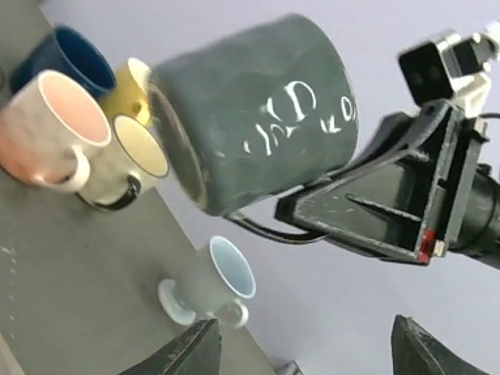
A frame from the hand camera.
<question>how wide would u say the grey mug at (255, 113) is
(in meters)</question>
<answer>0.101m.</answer>
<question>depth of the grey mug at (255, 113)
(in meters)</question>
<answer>0.244m.</answer>
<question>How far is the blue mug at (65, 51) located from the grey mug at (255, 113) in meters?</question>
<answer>0.472m.</answer>
